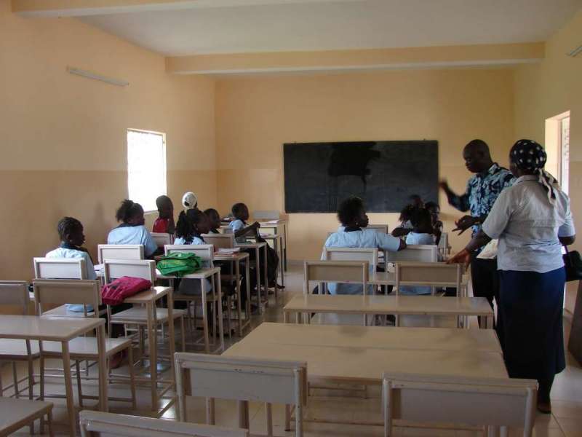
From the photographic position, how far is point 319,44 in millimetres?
6859

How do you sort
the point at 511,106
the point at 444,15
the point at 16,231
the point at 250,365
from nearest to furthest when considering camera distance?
1. the point at 250,365
2. the point at 16,231
3. the point at 444,15
4. the point at 511,106

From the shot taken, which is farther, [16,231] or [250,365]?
[16,231]

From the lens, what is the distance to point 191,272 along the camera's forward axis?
4.06m

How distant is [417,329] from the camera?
240cm

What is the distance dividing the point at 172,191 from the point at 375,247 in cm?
428

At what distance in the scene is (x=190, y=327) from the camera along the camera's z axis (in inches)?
193

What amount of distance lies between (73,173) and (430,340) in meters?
4.41

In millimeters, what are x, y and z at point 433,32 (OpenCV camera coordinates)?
(1646, -2140, 6309)

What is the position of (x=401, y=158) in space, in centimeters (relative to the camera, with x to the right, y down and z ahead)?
(173, -94, 855)

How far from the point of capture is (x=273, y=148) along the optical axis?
355 inches

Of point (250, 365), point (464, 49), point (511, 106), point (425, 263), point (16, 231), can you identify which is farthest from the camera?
point (511, 106)

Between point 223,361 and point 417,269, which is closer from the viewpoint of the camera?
point 223,361

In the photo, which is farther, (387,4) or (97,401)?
(387,4)

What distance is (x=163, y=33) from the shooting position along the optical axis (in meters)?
6.23

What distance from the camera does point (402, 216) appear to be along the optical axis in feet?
18.7

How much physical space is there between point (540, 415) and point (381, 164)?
5838 mm

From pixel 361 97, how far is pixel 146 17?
13.3 feet

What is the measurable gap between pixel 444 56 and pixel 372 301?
5044 millimetres

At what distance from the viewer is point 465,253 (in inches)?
125

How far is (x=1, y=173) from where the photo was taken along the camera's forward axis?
179 inches

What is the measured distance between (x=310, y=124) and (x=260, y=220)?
1771 mm

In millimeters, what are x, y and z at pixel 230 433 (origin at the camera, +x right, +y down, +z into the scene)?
(-134, 480, 1224)
